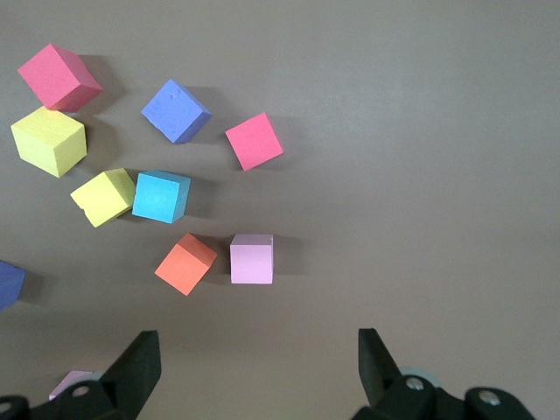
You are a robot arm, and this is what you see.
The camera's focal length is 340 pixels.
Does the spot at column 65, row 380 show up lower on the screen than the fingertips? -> yes
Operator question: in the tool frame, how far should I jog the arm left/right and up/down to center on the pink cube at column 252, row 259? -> 28 mm to the left; 46 mm down
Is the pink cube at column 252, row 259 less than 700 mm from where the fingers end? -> yes
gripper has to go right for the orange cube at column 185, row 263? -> no
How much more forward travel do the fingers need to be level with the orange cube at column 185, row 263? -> 323 mm
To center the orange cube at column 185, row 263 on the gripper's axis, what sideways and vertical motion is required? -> 125 mm to the left; 54 mm down
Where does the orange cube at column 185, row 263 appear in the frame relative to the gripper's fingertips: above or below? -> above
